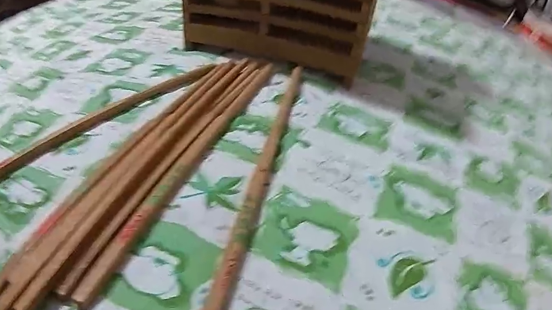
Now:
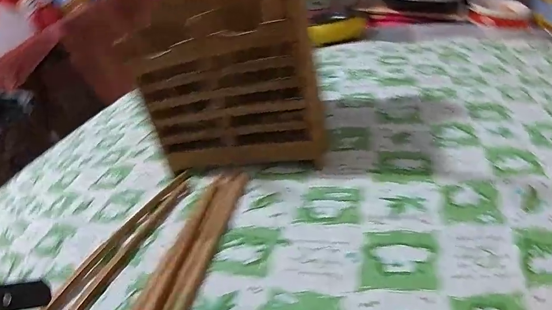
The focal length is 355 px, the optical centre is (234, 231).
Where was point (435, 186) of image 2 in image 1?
[462, 150]
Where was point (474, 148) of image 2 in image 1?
[501, 135]
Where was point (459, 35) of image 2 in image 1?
[503, 35]
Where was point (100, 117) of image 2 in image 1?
out of view
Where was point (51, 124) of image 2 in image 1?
out of view
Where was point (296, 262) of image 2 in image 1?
[314, 167]
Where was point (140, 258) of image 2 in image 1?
[134, 116]
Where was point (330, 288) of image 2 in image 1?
[346, 204]
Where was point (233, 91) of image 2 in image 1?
out of view
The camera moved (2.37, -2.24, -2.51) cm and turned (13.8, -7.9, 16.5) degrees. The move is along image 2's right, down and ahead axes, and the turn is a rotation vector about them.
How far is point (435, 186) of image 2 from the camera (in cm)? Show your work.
Match in image 1: (462, 150)
Lens distortion: too large to triangulate
Depth ≈ 20.8 cm
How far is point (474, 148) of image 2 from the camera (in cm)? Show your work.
Match in image 1: (501, 135)
Lens distortion: too large to triangulate
Depth ≈ 22.4 cm
